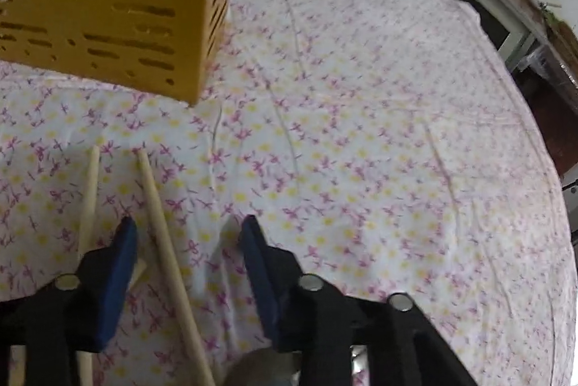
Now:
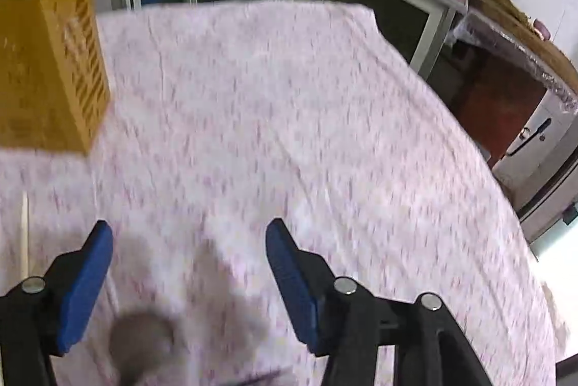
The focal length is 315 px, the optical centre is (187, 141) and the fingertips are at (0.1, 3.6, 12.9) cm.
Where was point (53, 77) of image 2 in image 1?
out of view
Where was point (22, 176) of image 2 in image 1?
[92, 117]
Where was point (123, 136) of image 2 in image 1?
[249, 85]
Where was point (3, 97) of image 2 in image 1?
out of view
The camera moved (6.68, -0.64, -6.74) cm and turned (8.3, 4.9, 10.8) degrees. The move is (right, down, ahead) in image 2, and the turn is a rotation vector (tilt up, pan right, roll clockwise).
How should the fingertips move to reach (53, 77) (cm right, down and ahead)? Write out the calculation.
In image 1: out of view, so can't triangulate
Depth by eye ≈ 18.4 cm
Right of the camera ≈ -8.5 cm
Down from the camera ≈ -4.0 cm
Offset = (right, down, depth) - fingertips = (-8.5, -4.0, 18.4) - (0.1, 3.6, 12.9) = (-8.6, -7.6, 5.5) cm
Between the fingers? no
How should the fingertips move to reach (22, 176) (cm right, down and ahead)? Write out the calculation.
In image 1: (92, 117)
Lens distortion: too large to triangulate
Depth by eye ≈ 22.4 cm
Right of the camera ≈ -13.1 cm
Down from the camera ≈ 2.8 cm
Offset = (right, down, depth) - fingertips = (-13.1, 2.8, 22.4) - (0.1, 3.6, 12.9) = (-13.2, -0.8, 9.5) cm
Between the fingers? no
